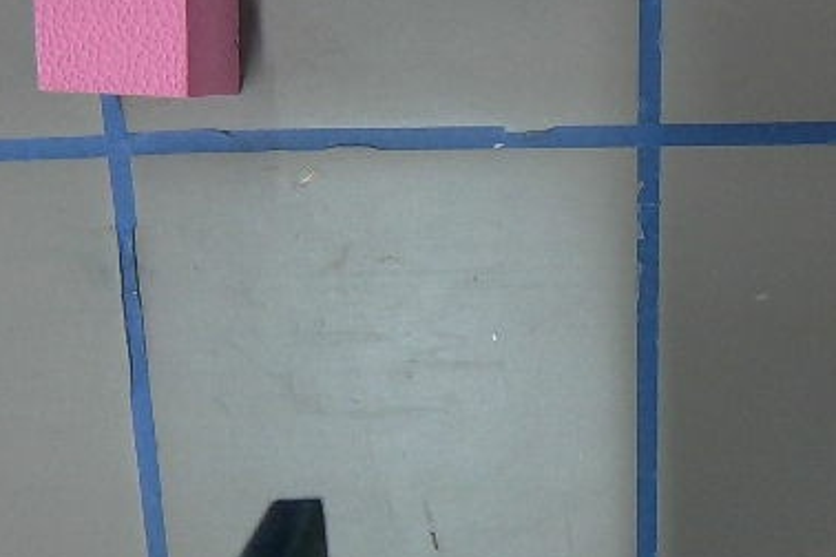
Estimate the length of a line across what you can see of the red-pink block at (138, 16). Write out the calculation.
Real size ≈ 7.7 cm
Endpoints: (36, 16), (237, 16)
Size in the image = 237 − 36 = 201 px
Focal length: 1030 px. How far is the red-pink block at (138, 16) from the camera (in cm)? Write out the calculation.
Depth = focal length × real size / size in the image = 1030 × 7.7 / 201 = 39.5 cm
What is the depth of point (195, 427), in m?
0.49
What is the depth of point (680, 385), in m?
0.48
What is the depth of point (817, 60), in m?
0.44
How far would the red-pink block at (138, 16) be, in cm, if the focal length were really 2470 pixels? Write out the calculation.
Depth = focal length × real size / size in the image = 2470 × 7.7 / 201 = 94.6 cm
